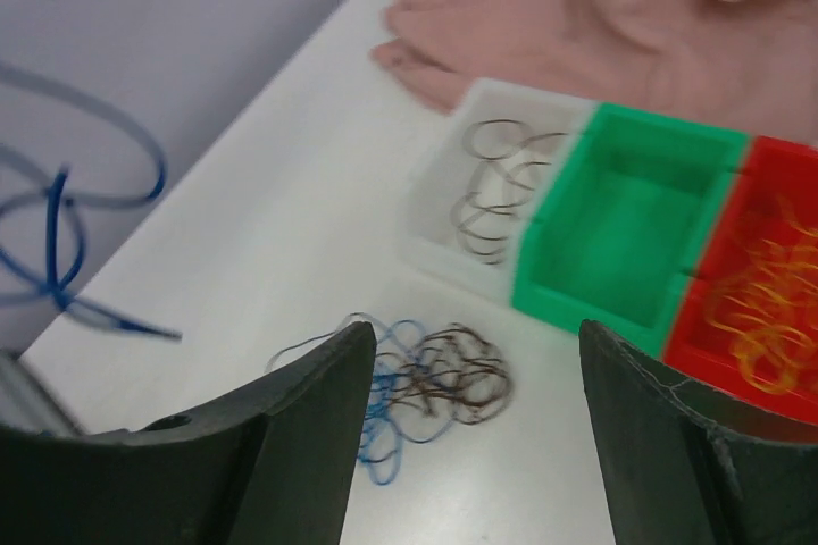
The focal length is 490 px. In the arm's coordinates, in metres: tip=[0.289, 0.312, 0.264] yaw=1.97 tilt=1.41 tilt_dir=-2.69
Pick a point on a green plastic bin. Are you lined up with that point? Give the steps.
Green plastic bin: pixel (624, 221)
Spot straight below the gripper: (567, 460)
Gap right in the picture ≈ 0.068 m
Gap up in the picture ≈ 0.196 m
Picture right, in the arm's axes = (cos(yaw), sin(yaw)) = (cos(1.97), sin(1.97)) = (-0.389, 0.921)
Picture up, in the arm's axes = (-sin(yaw), cos(yaw)) = (-0.921, -0.389)
Move = gap right × picture right + gap up × picture up = 0.068 × (-0.389, 0.921) + 0.196 × (-0.921, -0.389) = (-0.207, -0.014) m
New position = tip + move = (0.289, 0.312) + (-0.207, -0.014) = (0.082, 0.298) m
Length of the move = √((-0.207)² + (-0.014)²) = 0.207 m
Lined up (within 0.02 m)? 0.207 ≥ 0.02, so no
